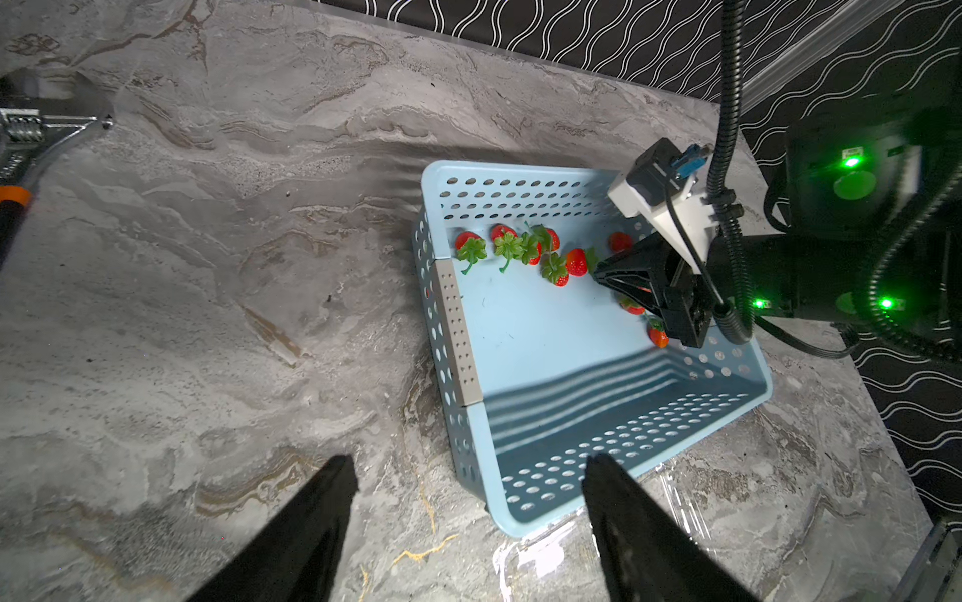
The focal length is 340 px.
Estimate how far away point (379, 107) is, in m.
0.321
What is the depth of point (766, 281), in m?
0.246
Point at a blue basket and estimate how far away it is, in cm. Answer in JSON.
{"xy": [559, 383], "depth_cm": 30.8}
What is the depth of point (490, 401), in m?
0.275
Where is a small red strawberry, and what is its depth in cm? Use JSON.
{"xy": [629, 304], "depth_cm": 36.1}
